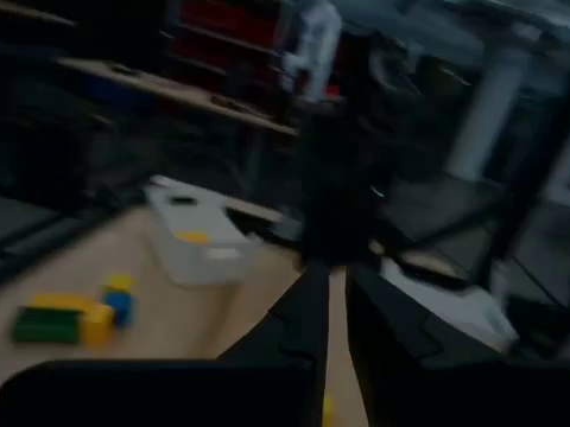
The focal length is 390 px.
Centering the tool tip on the green block at <44, 325> calls for a sideways translation of 0.286 metres left.
To touch the blue cube at <118, 300>, the robot must shift its gripper 0.234 metres left, 0.195 metres down and 0.300 metres forward.
Projected onto the approach axis, the distance from the fingertips to the green block at <44, 325> comes to 0.242 metres.
